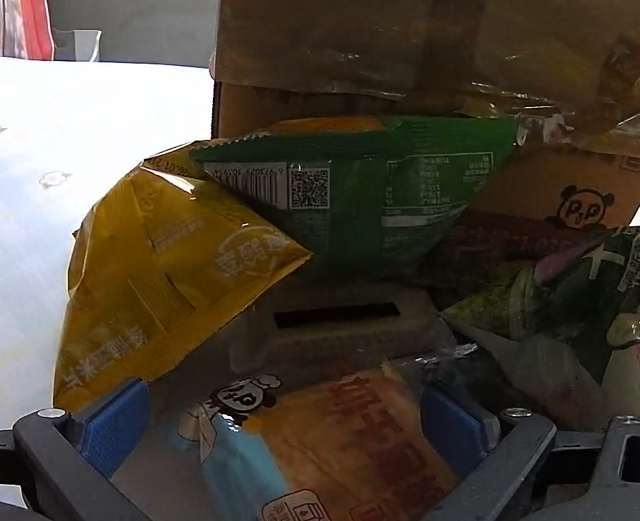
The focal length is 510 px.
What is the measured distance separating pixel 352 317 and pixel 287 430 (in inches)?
3.12

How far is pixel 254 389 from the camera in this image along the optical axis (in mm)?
182

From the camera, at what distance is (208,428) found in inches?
6.59

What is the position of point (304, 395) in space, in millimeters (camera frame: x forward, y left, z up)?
(181, 5, -49)

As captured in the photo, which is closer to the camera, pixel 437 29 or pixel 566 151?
pixel 437 29

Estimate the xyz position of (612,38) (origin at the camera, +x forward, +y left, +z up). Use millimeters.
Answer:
(231, -165, 122)

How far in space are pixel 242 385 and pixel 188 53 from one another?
4.912 feet

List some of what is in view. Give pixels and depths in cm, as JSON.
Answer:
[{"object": "taped cardboard box", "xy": [432, 8], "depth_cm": 22.2}, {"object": "yellow bag", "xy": [170, 275], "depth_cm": 17.7}, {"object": "multicoloured vegetable-crisp bag", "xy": [636, 350], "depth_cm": 15.4}, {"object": "orange packet", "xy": [336, 461], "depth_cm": 16.0}, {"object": "green bag", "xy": [363, 206], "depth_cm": 20.5}]

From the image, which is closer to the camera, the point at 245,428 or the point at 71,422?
the point at 71,422

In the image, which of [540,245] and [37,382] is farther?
[540,245]

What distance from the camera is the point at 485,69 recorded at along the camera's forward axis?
0.244 meters

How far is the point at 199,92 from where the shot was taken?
18.59 inches

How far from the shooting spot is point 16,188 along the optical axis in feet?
1.017

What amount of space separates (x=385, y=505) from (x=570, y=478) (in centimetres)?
7.7

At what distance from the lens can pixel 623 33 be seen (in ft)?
0.751

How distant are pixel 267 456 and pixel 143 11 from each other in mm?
1514

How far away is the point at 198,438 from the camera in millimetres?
177

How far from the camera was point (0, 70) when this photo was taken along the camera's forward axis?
477 mm
